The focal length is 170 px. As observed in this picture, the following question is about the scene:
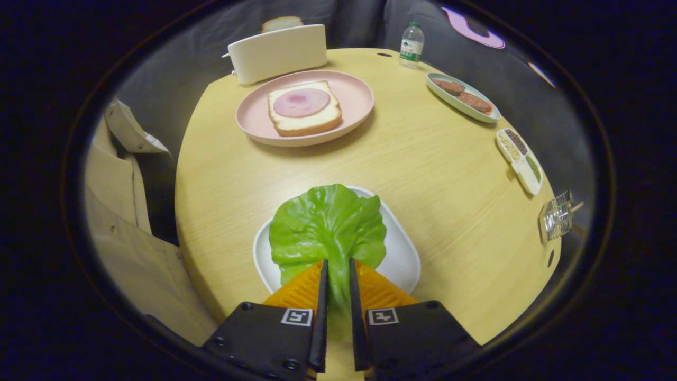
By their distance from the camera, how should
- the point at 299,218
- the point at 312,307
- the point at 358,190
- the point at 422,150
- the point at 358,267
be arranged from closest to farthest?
the point at 312,307 < the point at 358,267 < the point at 299,218 < the point at 358,190 < the point at 422,150

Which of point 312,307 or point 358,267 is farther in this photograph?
point 358,267

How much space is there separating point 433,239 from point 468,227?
0.059 metres

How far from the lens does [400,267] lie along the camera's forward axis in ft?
0.477

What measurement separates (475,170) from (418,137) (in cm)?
10.6

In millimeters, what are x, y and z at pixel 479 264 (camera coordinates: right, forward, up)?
(174, 151, -98)

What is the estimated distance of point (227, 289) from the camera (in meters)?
0.134

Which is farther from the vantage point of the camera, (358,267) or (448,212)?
(448,212)

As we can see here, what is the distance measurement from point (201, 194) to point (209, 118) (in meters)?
0.201

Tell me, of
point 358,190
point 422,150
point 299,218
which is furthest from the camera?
point 422,150

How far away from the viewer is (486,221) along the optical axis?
0.172 meters

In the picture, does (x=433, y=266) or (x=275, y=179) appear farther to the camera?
(x=275, y=179)

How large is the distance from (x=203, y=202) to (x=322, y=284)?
18.9 cm

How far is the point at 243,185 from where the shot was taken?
0.591 feet

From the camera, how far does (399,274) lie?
0.143 m

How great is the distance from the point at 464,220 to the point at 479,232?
0.033 m

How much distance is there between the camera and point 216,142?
20.7cm

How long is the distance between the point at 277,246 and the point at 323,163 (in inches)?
4.46

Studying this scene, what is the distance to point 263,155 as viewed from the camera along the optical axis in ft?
0.643

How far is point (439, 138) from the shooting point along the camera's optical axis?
22.1cm

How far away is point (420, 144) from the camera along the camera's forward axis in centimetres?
21.3

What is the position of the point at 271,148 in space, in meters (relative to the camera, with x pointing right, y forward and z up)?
(-0.091, 0.201, 0.072)

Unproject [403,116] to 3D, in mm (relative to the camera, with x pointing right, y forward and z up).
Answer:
(97, 236, 148)
